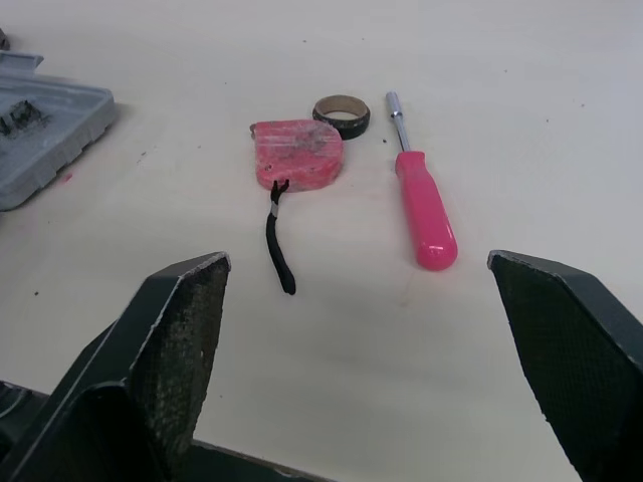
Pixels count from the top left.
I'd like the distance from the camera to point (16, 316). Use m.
0.195
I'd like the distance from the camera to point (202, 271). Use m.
0.082
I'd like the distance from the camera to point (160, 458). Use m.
0.062
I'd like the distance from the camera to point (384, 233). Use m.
0.229
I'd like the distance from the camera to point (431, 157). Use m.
0.276
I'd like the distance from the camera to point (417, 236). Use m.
0.215
